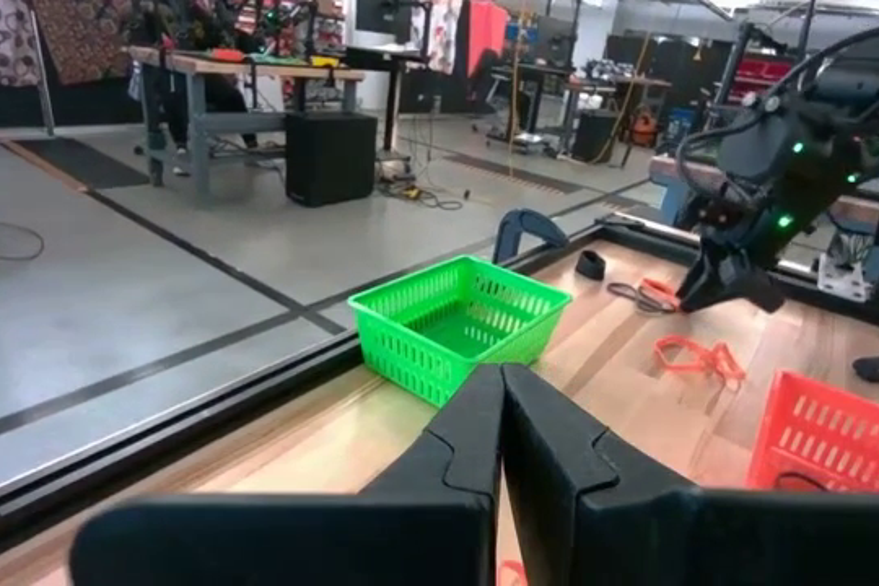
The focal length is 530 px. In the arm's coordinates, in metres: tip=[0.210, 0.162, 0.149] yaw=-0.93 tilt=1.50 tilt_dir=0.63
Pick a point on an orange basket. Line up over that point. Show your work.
Orange basket: at (837, 440)
Spot straight below the gripper: below the image
Offset right in the image ≈ 0.259 m
Offset up in the image ≈ 0.189 m
Image right, in the arm's axes = (cos(yaw), sin(yaw)) = (cos(-0.93), sin(-0.93)) = (0.598, -0.802)
Image up, in the arm's axes = (-sin(yaw), cos(yaw)) = (0.802, 0.598)
Move = offset right × image right + offset up × image up = 0.259 × (0.598, -0.802) + 0.189 × (0.802, 0.598) = (0.306, -0.095) m
Goal = tip + move = (0.210, 0.162) + (0.306, -0.095) = (0.516, 0.067) m
Distance to move = √(0.306² + (-0.095)²) = 0.320 m
Lined up before moving (within 0.02 m)? 0.320 ≥ 0.02, so no
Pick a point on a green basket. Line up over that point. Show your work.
Green basket: at (461, 316)
Spot straight below the gripper: below the image
Offset right in the image ≈ 0.009 m
Offset up in the image ≈ 0.343 m
Image right, in the arm's axes = (cos(yaw), sin(yaw)) = (cos(-0.93), sin(-0.93)) = (0.598, -0.802)
Image up, in the arm's axes = (-sin(yaw), cos(yaw)) = (0.802, 0.598)
Move = offset right × image right + offset up × image up = 0.009 × (0.598, -0.802) + 0.343 × (0.802, 0.598) = (0.280, 0.198) m
Goal = tip + move = (0.210, 0.162) + (0.280, 0.198) = (0.490, 0.360) m
Distance to move = √(0.280² + 0.198²) = 0.343 m
Lined up before moving (within 0.02 m)? 0.343 ≥ 0.02, so no
